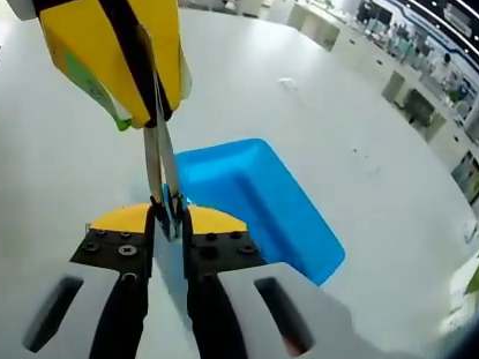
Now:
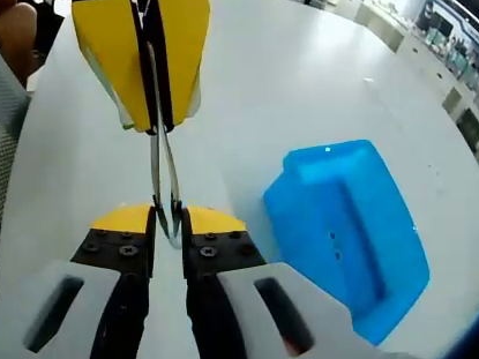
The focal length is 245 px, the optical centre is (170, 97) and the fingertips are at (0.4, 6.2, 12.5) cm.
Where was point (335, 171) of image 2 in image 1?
[232, 167]
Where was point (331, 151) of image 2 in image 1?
[224, 150]
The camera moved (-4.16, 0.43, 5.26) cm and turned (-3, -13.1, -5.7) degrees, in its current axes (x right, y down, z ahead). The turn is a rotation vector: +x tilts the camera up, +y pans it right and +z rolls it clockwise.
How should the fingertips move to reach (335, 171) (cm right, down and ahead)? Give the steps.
Match in image 1: (232, 167)
Lens distortion: too large to triangulate
Estimated depth ≈ 19.0 cm
Right of the camera ≈ 16.0 cm
Down from the camera ≈ 7.2 cm
From the fingertips = (right, down, depth) - fingertips = (16.0, 7.2, 19.0) - (0.4, 6.2, 12.5) = (15.6, 1.0, 6.5) cm
Between the fingers? no
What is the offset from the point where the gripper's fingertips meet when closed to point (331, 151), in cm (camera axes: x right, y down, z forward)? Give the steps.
Match in image 1: (224, 150)
Lens distortion: too large to triangulate
Estimated depth ≈ 16.4 cm
Right of the camera ≈ 13.1 cm
Down from the camera ≈ 4.5 cm
From the fingertips = (right, down, depth) - fingertips = (13.1, 4.5, 16.4) - (0.4, 6.2, 12.5) = (12.7, -1.7, 3.9) cm
Between the fingers? no
